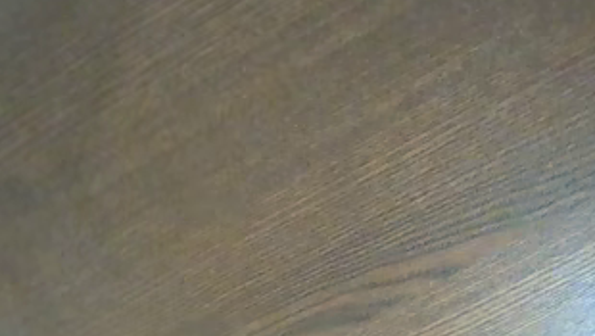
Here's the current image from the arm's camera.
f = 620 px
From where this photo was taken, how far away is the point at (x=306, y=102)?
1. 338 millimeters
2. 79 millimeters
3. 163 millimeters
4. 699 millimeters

1.

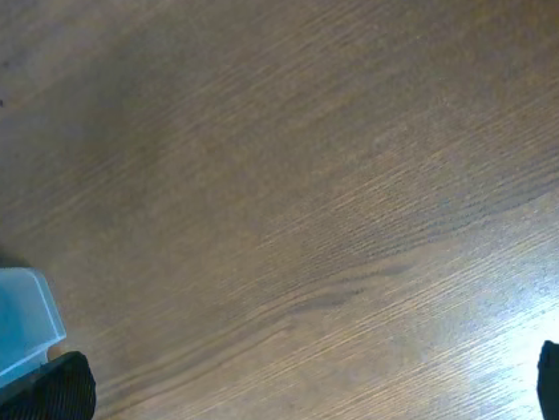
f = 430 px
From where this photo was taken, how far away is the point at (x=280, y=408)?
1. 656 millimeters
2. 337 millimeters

2.

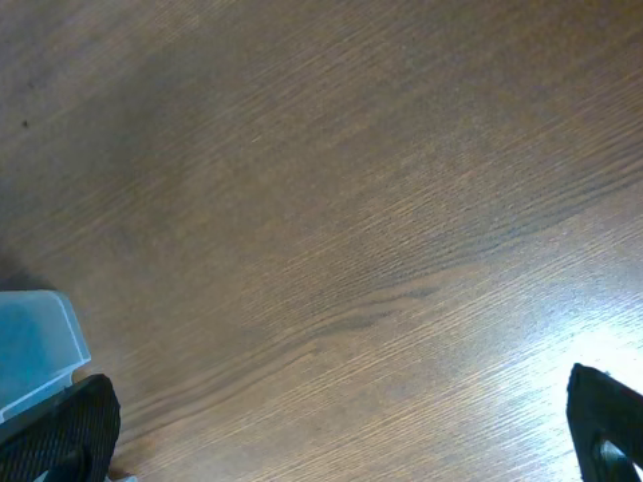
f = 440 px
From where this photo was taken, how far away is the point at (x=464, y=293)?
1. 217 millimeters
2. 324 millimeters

2.

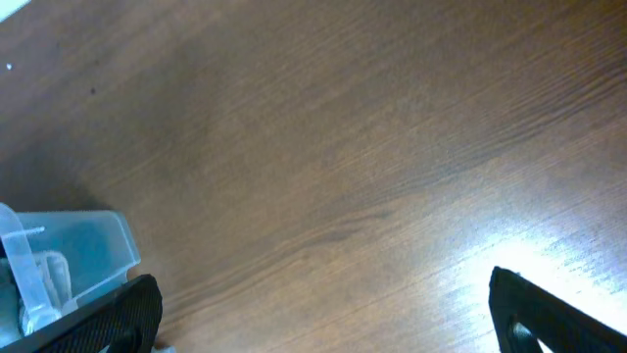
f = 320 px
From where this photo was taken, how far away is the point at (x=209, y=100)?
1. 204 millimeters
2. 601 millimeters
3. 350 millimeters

3.

